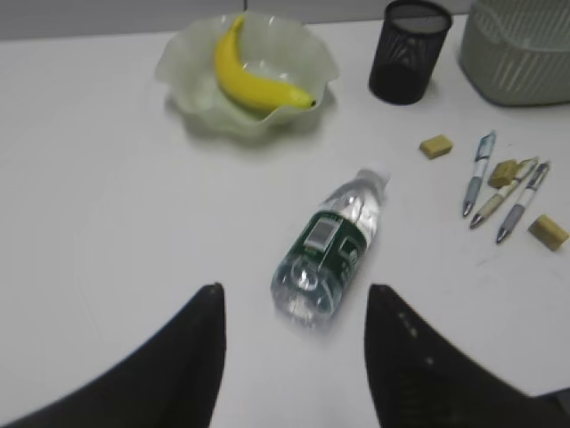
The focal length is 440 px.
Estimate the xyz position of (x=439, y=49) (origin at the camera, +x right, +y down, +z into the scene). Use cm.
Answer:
(18.2, -17.4, 52.2)

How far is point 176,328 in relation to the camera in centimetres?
9.2

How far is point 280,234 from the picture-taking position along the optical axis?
0.43 metres

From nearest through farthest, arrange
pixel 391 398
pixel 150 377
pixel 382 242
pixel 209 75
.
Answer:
pixel 150 377, pixel 391 398, pixel 382 242, pixel 209 75

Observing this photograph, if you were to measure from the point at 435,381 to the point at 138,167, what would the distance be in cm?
44.9

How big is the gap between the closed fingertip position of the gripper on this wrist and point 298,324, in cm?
26.6

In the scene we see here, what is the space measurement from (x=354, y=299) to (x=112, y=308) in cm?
20.9

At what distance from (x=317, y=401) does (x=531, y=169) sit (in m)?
0.36

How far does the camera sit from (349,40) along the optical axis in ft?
2.16

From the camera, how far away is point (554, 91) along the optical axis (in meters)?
0.55

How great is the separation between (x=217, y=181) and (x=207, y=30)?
22.4 cm

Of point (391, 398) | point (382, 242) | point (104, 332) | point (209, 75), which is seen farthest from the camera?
point (209, 75)

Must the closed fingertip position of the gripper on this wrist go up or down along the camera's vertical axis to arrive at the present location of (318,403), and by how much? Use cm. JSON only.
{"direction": "down", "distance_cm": 12.2}

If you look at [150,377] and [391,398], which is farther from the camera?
[391,398]

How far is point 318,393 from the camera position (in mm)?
341

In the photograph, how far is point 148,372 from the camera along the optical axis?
0.08 metres

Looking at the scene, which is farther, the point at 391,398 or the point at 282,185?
the point at 282,185

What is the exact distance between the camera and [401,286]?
40.3 cm

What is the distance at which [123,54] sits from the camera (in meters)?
0.61

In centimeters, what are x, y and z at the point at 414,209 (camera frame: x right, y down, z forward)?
(13.6, 1.3, 46.1)

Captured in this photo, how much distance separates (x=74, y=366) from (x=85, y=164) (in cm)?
22.0

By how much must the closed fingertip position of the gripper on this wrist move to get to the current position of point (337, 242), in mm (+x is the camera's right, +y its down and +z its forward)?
(40, 2, 246)

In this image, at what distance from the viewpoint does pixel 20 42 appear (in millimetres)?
611

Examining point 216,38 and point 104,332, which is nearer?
point 104,332

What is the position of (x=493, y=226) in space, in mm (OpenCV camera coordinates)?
(213, 31, 452)

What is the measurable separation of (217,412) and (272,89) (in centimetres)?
33.4

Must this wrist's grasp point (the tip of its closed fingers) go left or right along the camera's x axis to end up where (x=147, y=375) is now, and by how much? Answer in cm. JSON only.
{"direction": "left", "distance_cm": 2.6}
